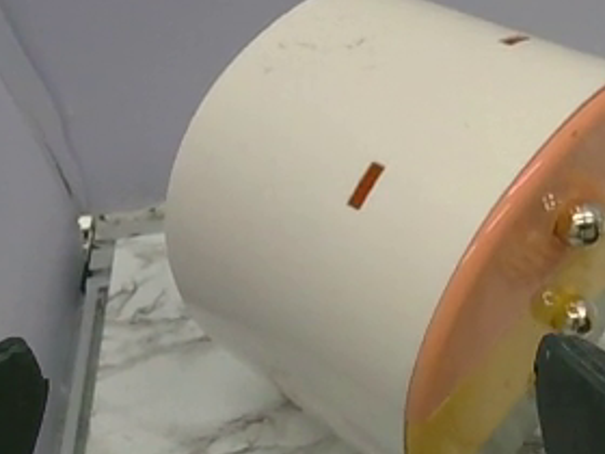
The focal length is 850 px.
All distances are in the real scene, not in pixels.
The estimated distance from the point at x=81, y=390 to the point at x=11, y=9 is 0.27 meters.
The Euclidean distance from the point at x=152, y=385 to the point at x=93, y=217 measures 0.20 meters.
The point at x=93, y=217 lies at roughly 0.74 meters from the camera.
The point at x=305, y=331 sits 0.39 meters from the camera.
From the camera's viewpoint, the closer of the point at x=152, y=385 and the point at x=269, y=130 is the point at x=269, y=130.
The distance between the lens and the point at x=11, y=9 is 0.60 meters.
